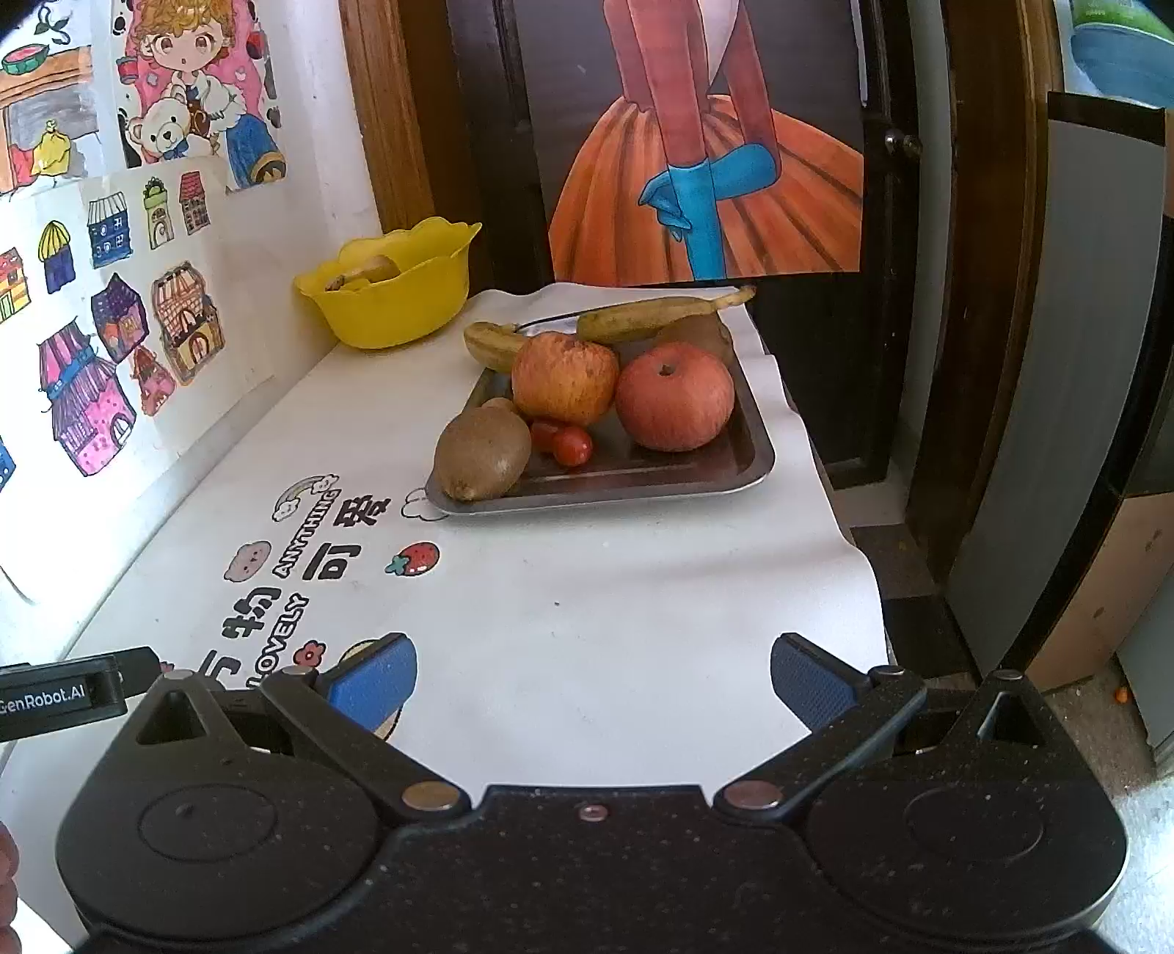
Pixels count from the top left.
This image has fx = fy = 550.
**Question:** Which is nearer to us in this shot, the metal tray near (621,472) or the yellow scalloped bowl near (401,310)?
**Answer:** metal tray

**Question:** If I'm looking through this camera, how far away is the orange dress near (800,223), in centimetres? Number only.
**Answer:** 86.6

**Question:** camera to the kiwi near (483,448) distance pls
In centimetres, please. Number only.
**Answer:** 30.4

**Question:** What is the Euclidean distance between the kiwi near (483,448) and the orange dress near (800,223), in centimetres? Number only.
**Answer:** 86.8

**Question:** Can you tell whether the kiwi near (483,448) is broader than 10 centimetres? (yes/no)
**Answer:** no

